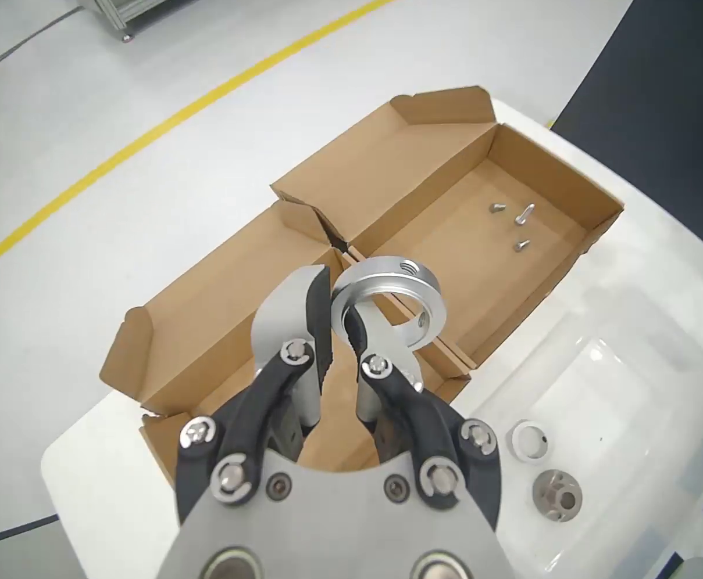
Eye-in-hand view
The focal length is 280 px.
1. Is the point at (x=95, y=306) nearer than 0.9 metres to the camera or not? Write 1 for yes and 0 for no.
0
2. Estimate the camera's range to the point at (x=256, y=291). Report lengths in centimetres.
37.3
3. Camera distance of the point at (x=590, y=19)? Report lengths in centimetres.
178.6
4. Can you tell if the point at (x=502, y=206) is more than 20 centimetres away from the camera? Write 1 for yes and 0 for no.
1
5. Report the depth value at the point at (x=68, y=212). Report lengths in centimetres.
135.7
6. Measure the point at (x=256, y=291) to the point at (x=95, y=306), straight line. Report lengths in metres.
1.323
